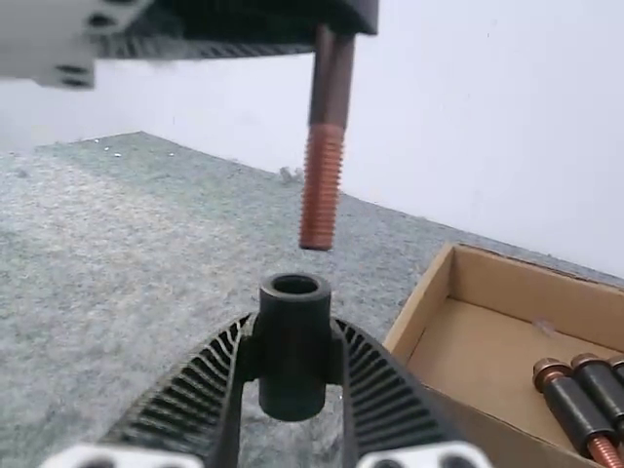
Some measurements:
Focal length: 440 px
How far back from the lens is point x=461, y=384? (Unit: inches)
9.4 in, roughly.
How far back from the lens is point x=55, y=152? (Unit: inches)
21.1 in, roughly.
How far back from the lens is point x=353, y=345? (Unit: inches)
4.3 in, roughly.
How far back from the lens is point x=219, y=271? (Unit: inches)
12.7 in, roughly.
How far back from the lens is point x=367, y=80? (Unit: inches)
17.9 in, roughly.
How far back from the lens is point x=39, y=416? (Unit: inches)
7.7 in, roughly.
